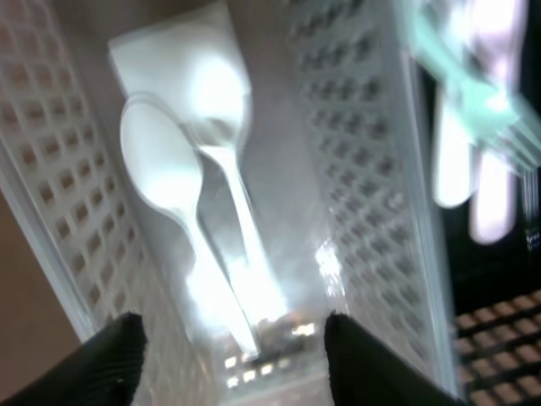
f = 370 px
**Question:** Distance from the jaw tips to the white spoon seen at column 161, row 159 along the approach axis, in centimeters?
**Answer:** 10 cm

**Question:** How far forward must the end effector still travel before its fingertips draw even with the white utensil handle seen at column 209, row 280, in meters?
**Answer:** 0.11 m

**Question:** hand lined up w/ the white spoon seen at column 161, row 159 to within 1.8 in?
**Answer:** yes

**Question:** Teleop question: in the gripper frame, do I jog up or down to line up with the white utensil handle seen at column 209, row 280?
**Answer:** down

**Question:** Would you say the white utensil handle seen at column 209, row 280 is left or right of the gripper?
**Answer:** left

